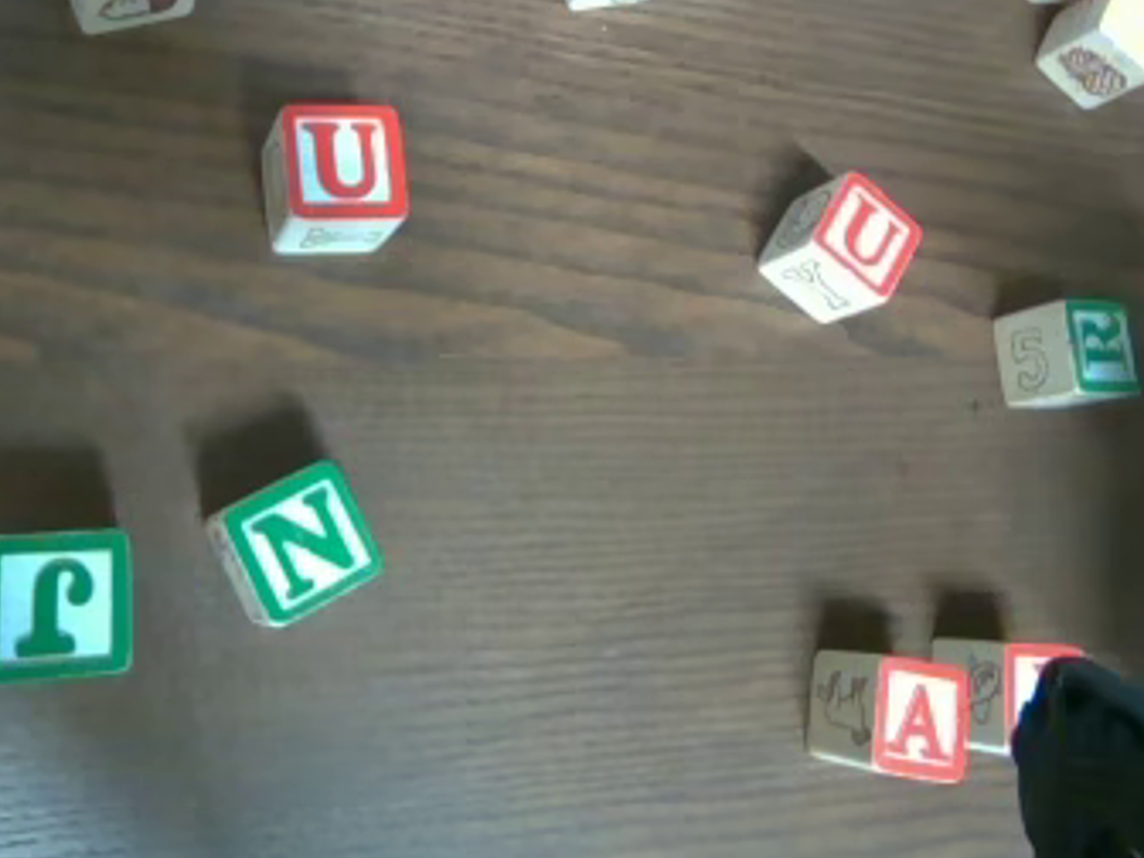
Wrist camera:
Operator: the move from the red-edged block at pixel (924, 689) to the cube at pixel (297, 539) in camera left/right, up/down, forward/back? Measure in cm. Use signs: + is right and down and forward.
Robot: [-16.3, -5.0, -4.8]
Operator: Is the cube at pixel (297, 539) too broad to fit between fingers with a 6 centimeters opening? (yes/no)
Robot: No
